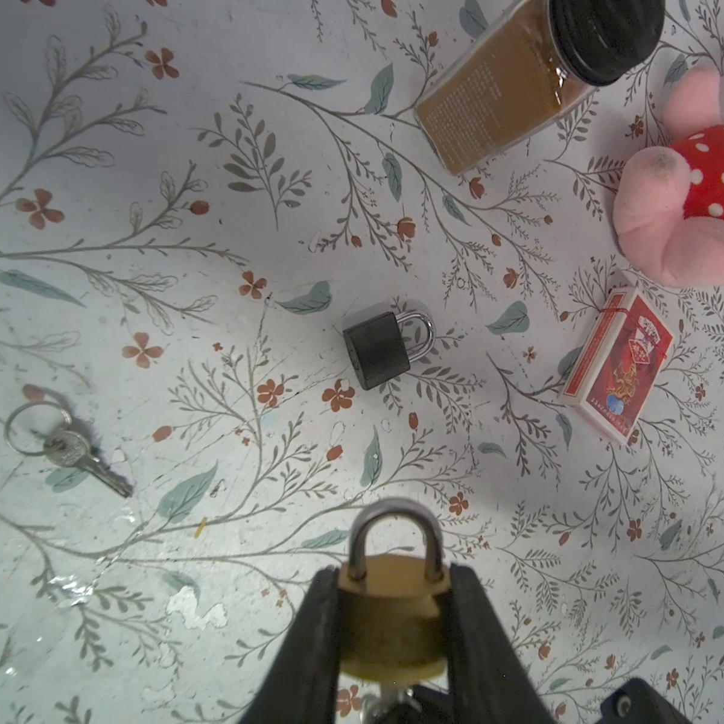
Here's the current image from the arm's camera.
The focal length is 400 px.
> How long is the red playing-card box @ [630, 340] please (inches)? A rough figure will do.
4 inches
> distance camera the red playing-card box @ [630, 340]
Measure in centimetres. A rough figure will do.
28 centimetres
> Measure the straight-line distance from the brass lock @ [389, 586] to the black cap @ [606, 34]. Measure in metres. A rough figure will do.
0.17 metres
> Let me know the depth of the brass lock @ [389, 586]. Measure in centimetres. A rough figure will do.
8 centimetres
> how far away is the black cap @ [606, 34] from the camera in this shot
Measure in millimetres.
139 millimetres
